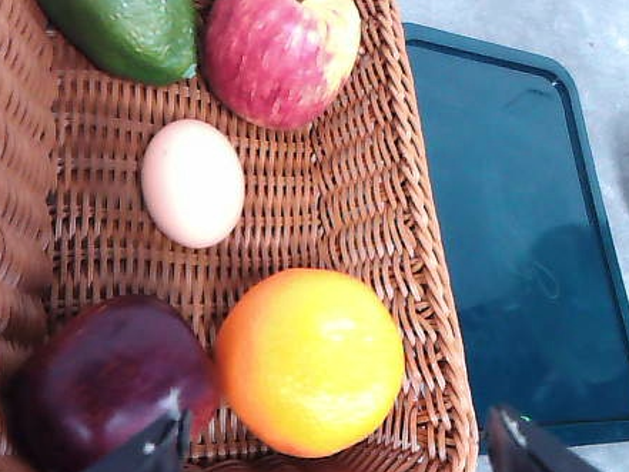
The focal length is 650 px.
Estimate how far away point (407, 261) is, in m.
0.300
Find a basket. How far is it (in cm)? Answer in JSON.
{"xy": [49, 236], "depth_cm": 27.1}
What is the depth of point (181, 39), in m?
0.289
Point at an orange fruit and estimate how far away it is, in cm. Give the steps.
Pixel: (308, 344)
Opposite edges: (246, 294), (377, 425)
Size in the image = √((377 - 246)² + (425 - 294)²) = 185 px
Physical size ≈ 7.3 cm
Distance = focal length · physical size / size in the image = 650 · 7.3 / 185 = 25.6 cm
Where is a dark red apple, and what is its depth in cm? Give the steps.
Pixel: (284, 30)
Opposite edges: (211, 10), (345, 77)
Size in the image = √((345 - 211)² + (77 - 10)²) = 150 px
Physical size ≈ 6.6 cm
Distance = focal length · physical size / size in the image = 650 · 6.6 / 150 = 28.6 cm
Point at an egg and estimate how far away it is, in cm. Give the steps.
Pixel: (191, 180)
Opposite edges: (193, 120), (193, 247)
Size in the image = 247 - 120 = 127 px
Physical size ≈ 5.6 cm
Distance = focal length · physical size / size in the image = 650 · 5.6 / 127 = 28.7 cm
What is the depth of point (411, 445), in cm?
28.3
